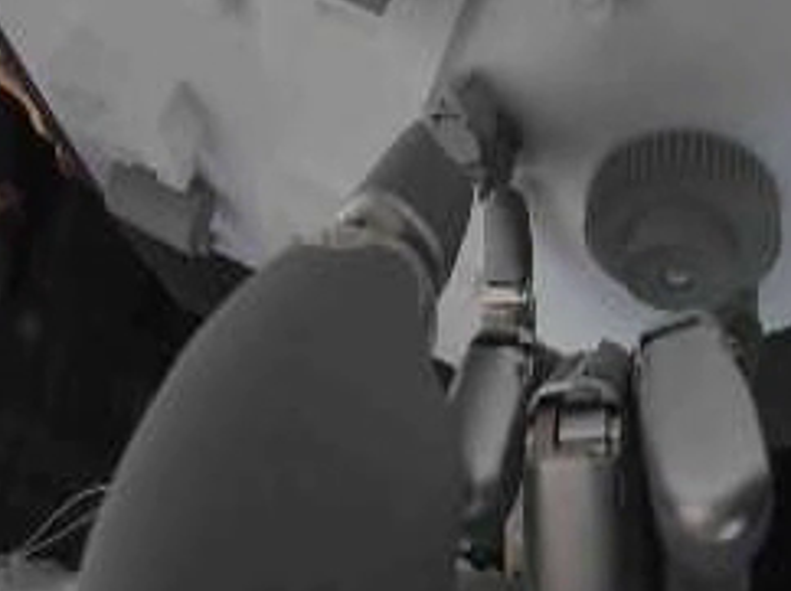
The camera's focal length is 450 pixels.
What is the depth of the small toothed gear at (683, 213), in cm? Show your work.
Actual span ≈ 4.6 cm
Opposite edges: (671, 308), (695, 130)
Apparent span = √((695 − 671)² + (308 − 130)²) = 180 px
Distance = focal length × actual span ÷ apparent span = 450 × 4.6 ÷ 180 = 11.5 cm
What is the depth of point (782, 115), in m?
0.084
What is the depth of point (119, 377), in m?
1.252
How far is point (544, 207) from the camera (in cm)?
14.7
